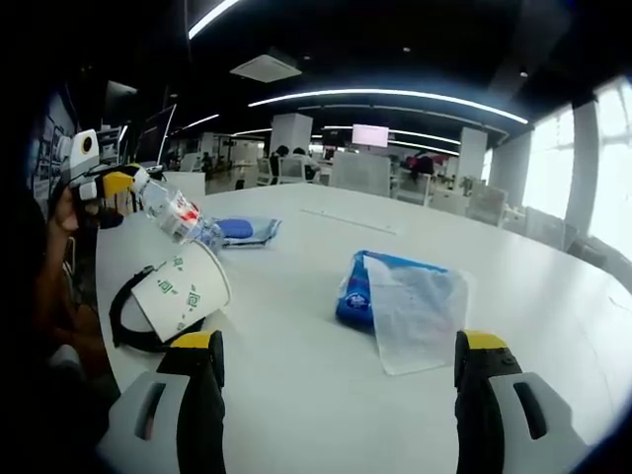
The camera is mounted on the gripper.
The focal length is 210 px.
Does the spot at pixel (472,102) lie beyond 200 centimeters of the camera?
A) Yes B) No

A)

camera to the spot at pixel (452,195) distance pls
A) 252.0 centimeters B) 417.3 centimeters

A)

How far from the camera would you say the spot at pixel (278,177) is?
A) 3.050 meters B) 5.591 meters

A)

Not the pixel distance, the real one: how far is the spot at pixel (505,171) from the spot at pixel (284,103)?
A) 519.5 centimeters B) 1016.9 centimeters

A)

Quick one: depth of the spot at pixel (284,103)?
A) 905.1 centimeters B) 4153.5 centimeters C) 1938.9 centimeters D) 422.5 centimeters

D)

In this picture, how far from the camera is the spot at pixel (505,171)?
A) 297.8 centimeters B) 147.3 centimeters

A)

